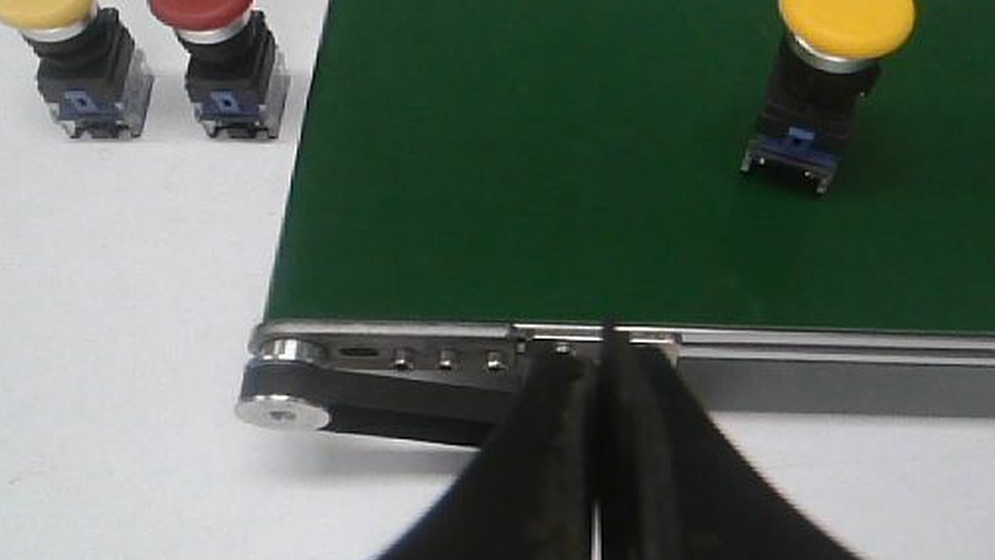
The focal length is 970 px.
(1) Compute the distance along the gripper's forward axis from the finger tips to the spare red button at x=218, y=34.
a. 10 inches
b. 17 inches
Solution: a. 10 inches
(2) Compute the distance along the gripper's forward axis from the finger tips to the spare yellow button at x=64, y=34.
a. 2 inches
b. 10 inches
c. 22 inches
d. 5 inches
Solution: b. 10 inches
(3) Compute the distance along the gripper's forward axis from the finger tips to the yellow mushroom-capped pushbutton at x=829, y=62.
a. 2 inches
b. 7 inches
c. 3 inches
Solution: b. 7 inches
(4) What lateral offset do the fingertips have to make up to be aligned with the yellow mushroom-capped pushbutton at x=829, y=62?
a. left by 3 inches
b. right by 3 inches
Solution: b. right by 3 inches
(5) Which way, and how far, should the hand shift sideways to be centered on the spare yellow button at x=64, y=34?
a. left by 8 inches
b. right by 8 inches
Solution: a. left by 8 inches
